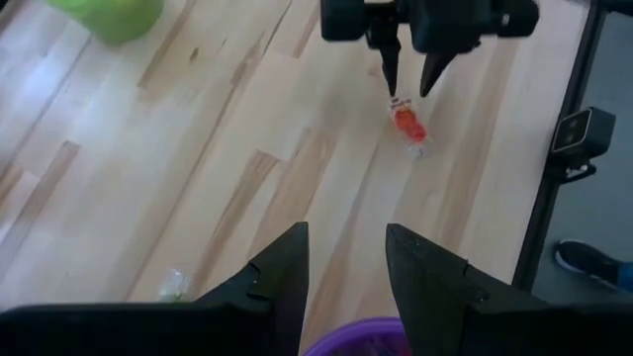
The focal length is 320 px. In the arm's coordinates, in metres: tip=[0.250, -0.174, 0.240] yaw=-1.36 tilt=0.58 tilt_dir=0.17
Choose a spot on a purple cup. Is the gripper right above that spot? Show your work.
Purple cup: pixel (354, 334)
Going straight down, the gripper lands at: (323, 250)
Offset right in the image ≈ 0.015 m
Offset up in the image ≈ -0.055 m
Image right, in the arm's axes = (cos(yaw), sin(yaw)) = (cos(-1.36), sin(-1.36)) = (0.209, -0.978)
Image up, in the arm's axes = (-sin(yaw), cos(yaw)) = (0.978, 0.209)
Move = offset right × image right + offset up × image up = 0.015 × (0.209, -0.978) + (-0.055) × (0.978, 0.209) = (-0.051, -0.026) m
Goal = tip + move = (0.250, -0.174) + (-0.051, -0.026) = (0.199, -0.200) m
Length of the move = √((-0.051)² + (-0.026)²) = 0.057 m
Lined up (within 0.02 m)? 0.057 ≥ 0.02, so no
